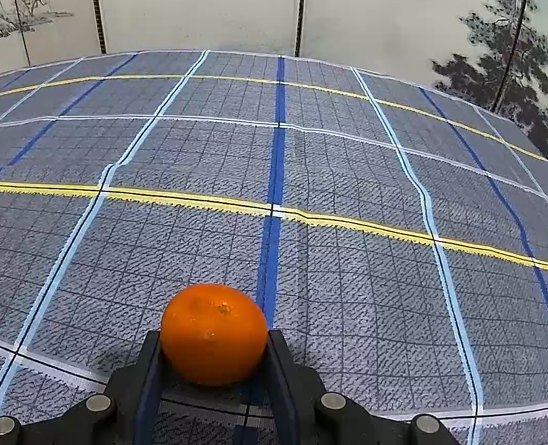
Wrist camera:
From the camera's point of view, is the surface at (106, 166) more than 4 in away? Return a boolean.
True

From the camera's point of view, is the surface at (113, 320) more than 2 in away? Return a boolean.
True

From the camera's point of view, is the surface at (462, 84) more than 60 in away? Return a boolean.
False

From the camera's point of view, is the surface at (13, 318) more than 3 in away? Return a boolean.
True

From the camera's point of view, is the surface at (304, 225) more than 20 in away? Return a boolean.
False

From the camera's point of view, is the surface at (295, 26) more than 40 in away? Return a boolean.
False

Find the real distance, not the image one, between the surface at (304, 225) and the surface at (113, 320). [inches]
4.3 in.

Tell me how far it is between the surface at (106, 166) and the surface at (231, 188). [inches]
3.5 in.

